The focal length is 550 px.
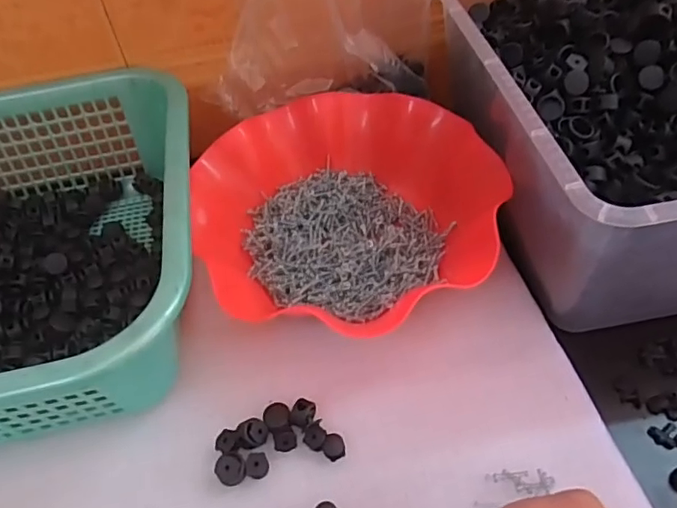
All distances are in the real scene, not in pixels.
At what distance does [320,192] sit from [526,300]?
178 millimetres

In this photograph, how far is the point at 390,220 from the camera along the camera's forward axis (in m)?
0.433

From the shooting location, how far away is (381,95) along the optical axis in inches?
17.55

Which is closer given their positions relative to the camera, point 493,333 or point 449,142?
point 493,333

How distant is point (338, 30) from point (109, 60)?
0.195m

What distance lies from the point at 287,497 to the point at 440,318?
148mm

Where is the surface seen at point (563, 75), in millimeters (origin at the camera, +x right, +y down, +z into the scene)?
(147, -117, 359)

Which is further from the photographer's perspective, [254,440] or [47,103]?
[47,103]

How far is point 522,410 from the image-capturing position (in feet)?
1.087

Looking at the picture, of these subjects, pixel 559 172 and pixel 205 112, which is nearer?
pixel 559 172

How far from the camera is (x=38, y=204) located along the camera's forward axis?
0.477m

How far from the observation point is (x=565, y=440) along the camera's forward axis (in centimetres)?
31.9

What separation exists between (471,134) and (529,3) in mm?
106

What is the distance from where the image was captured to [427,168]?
434 mm

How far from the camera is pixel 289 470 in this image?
31.9 cm

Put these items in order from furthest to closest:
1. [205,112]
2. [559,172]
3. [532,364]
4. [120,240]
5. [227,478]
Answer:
1. [205,112]
2. [120,240]
3. [532,364]
4. [227,478]
5. [559,172]

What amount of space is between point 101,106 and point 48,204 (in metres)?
0.097

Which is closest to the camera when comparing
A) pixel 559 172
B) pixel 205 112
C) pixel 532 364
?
pixel 559 172

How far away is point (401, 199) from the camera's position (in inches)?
17.70

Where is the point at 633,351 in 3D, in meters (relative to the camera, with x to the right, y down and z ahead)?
(0.195, 0.064, 0.362)

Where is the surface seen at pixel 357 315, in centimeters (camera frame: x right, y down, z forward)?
(1.3, 4.0, 36.0)

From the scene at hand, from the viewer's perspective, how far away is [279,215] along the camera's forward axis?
16.88 inches

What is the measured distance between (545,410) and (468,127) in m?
0.204
